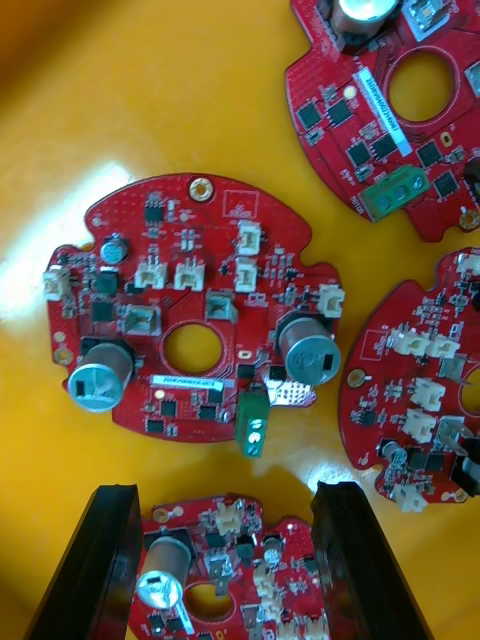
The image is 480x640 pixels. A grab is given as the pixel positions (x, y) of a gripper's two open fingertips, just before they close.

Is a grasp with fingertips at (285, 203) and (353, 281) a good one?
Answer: No

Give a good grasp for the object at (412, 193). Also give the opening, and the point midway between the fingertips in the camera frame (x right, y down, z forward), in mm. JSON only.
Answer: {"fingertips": [[359, 149], [417, 237]], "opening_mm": 32, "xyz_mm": [48, -35, 117]}

